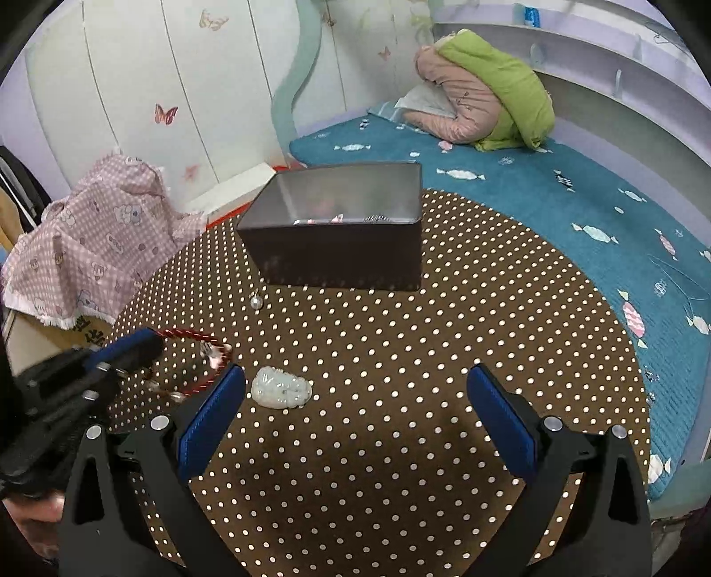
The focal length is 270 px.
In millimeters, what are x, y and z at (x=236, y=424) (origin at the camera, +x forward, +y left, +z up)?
(166, 85, -97)

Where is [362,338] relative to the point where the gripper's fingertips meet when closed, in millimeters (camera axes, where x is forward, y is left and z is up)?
(69, -5, 0)

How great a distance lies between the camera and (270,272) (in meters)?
0.233

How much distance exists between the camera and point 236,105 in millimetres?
1020

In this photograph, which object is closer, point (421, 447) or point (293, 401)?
point (421, 447)

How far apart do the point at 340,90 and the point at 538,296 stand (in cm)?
152.0

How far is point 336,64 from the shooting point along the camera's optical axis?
1092mm

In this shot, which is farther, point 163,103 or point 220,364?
point 163,103

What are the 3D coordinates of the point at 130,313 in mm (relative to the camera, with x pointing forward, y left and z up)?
(261, 286, -30)

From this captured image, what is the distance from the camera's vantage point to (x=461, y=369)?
0.553ft

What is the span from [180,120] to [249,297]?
1.277 meters

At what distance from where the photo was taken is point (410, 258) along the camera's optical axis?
189 mm

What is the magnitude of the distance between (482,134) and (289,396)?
1175 millimetres

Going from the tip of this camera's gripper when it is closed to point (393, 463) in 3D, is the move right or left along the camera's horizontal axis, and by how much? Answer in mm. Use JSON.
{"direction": "right", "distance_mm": 22}

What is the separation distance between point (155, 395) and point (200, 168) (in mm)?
1323

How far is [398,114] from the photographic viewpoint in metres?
1.225

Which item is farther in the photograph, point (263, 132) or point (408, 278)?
point (263, 132)

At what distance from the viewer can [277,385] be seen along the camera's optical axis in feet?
0.569

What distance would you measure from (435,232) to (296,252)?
0.136m

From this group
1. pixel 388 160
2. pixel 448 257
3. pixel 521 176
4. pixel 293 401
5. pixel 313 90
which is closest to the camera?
pixel 293 401

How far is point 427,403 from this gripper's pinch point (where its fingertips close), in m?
0.064

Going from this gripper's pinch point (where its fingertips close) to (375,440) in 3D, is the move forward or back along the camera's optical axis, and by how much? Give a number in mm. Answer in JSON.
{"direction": "forward", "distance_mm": 20}

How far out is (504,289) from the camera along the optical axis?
201 millimetres

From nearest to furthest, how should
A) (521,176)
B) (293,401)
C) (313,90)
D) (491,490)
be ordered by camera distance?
1. (491,490)
2. (293,401)
3. (521,176)
4. (313,90)

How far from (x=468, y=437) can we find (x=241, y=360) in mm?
173

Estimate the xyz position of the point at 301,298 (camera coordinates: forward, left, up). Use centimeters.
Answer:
(23.2, 4.6, -0.8)

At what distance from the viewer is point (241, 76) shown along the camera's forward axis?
927mm
